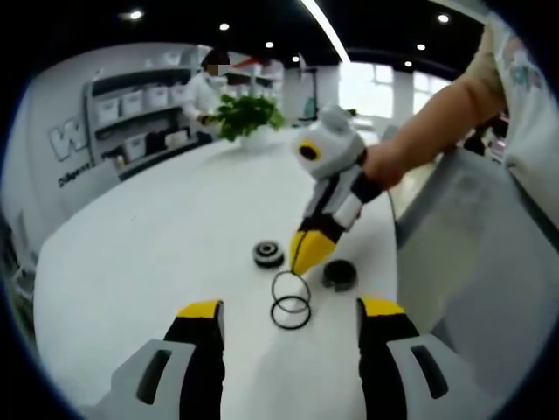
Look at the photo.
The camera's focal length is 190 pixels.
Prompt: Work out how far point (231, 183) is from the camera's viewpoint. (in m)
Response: Approximately 0.517 meters

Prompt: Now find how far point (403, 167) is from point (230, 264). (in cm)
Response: Approximately 28.0 centimeters

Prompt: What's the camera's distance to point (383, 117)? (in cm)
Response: Approximately 401.3 centimeters

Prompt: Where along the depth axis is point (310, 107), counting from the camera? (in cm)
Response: Approximately 184.6 centimeters

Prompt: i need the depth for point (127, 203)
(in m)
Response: Approximately 0.468 meters

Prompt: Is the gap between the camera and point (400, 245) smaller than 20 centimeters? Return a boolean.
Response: False

